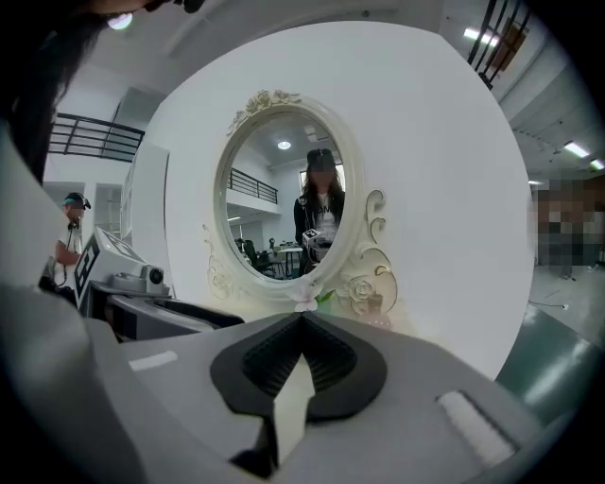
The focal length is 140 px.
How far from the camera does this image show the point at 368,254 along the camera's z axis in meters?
0.308

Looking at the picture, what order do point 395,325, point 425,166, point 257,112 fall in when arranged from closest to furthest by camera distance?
1. point 425,166
2. point 395,325
3. point 257,112

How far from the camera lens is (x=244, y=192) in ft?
1.547

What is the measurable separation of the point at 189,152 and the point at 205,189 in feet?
1.179

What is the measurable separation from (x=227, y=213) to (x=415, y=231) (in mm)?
589

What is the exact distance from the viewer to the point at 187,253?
2.007ft

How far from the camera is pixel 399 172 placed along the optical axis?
270 mm

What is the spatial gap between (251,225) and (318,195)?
0.245 m

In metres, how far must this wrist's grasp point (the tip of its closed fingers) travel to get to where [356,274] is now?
0.252

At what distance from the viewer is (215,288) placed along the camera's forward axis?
496 millimetres

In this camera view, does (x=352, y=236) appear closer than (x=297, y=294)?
No

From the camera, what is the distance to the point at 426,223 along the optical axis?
0.259m

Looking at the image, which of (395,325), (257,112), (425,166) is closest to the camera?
(425,166)

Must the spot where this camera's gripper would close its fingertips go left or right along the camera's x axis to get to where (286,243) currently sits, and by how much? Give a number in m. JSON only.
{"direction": "left", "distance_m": 0.041}

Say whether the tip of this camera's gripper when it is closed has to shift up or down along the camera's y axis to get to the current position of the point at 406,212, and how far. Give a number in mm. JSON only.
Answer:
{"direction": "up", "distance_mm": 115}

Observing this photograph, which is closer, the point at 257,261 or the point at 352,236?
the point at 352,236

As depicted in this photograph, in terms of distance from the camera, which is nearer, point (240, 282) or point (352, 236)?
point (352, 236)

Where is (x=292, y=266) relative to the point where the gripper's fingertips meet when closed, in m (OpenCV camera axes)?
(-0.024, 0.024, 0.311)

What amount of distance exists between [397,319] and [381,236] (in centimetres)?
20.8

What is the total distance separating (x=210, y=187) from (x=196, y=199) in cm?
14.5

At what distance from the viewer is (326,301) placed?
283 millimetres

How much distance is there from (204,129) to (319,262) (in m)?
0.809

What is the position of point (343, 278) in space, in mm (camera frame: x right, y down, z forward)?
(99, 93, 333)

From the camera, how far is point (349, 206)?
30.8cm

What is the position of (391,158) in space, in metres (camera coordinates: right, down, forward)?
(0.204, -0.189, 0.272)

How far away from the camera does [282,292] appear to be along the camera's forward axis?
39.5 centimetres

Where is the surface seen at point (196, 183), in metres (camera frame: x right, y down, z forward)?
(-0.488, -0.258, 0.540)
